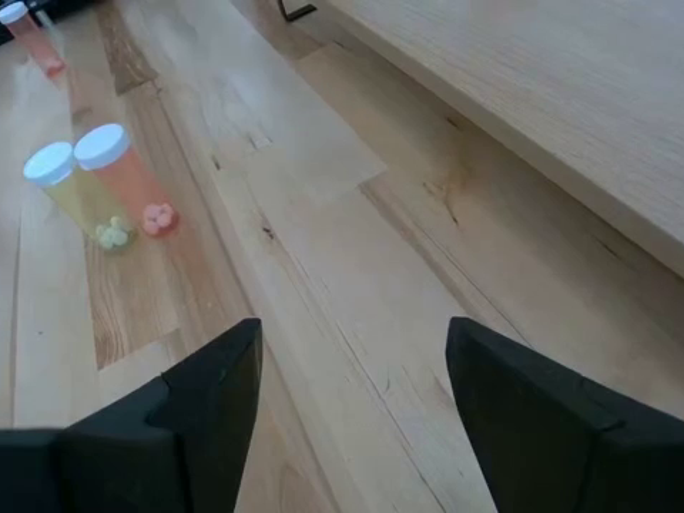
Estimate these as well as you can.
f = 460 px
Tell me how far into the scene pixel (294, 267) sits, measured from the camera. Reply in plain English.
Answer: The camera sees pixel (294, 267) at a depth of 0.224 m.
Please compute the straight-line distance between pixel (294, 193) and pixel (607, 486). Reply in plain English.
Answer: Straight-line distance, pixel (294, 193) to pixel (607, 486): 0.217 m.
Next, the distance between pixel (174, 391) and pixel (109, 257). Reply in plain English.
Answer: A straight line from pixel (174, 391) to pixel (109, 257) would be 0.223 m long.
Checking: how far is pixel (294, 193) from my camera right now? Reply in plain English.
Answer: The camera is separated from pixel (294, 193) by 0.257 m.
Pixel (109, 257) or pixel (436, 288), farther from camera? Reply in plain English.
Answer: From the camera's viewpoint, the farther of pixel (109, 257) and pixel (436, 288) is pixel (109, 257).
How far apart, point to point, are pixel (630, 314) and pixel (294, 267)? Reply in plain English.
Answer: Between pixel (630, 314) and pixel (294, 267), the distance is 0.139 m.
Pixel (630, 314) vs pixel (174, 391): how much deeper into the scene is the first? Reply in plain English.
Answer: Pixel (630, 314) is more remote from the camera than pixel (174, 391) by 0.106 m.
